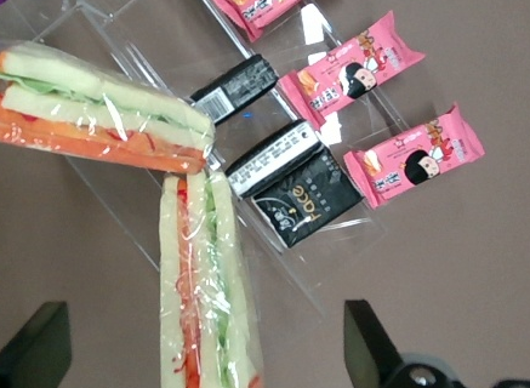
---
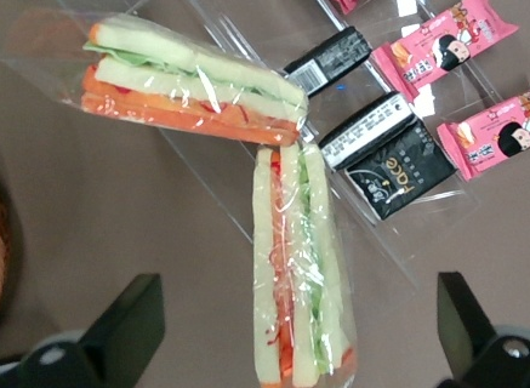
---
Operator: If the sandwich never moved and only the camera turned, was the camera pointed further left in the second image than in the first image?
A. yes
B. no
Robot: A. yes
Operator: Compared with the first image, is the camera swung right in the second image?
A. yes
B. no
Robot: B. no
